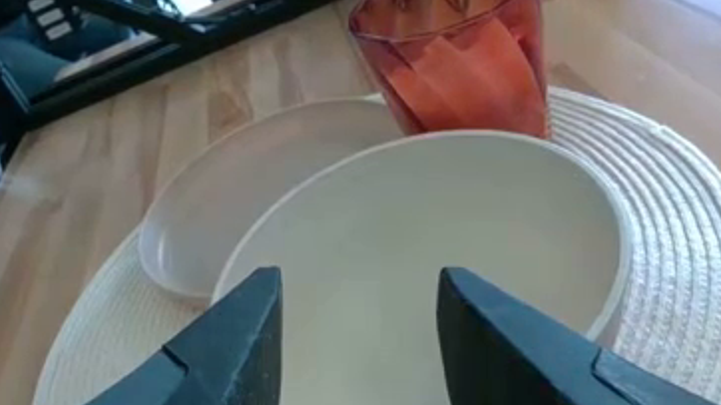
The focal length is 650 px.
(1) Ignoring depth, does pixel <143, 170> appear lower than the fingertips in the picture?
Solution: Nope.
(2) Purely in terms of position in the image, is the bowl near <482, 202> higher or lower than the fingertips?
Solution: Higher.
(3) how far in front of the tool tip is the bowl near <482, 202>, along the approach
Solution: Approx. 16.4 cm.
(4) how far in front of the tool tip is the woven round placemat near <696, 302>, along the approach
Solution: Approx. 12.8 cm.
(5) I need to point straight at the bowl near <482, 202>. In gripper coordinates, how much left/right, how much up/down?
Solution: 6.2 cm right; 4.4 cm down.
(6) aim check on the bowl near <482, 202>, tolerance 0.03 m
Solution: Nope.
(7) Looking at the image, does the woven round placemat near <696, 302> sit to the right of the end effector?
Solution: Yep.
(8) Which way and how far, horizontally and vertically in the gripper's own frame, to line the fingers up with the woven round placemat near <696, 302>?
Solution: 14.1 cm right; 7.2 cm down.
